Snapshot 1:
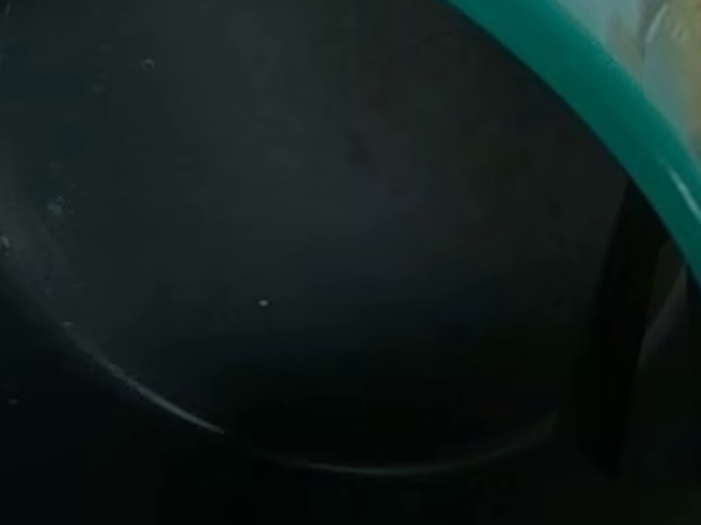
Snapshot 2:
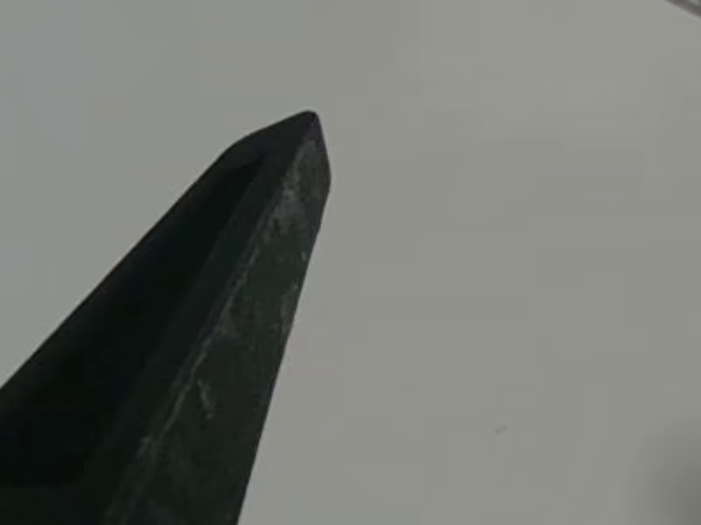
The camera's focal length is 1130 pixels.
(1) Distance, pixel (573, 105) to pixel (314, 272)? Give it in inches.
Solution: 3.1
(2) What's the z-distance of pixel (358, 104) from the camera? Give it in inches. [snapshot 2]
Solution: 11.9
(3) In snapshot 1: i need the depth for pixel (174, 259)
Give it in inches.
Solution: 4.7
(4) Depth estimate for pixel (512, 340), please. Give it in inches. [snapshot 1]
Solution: 4.5
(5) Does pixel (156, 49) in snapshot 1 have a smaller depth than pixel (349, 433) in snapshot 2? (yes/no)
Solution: Yes.
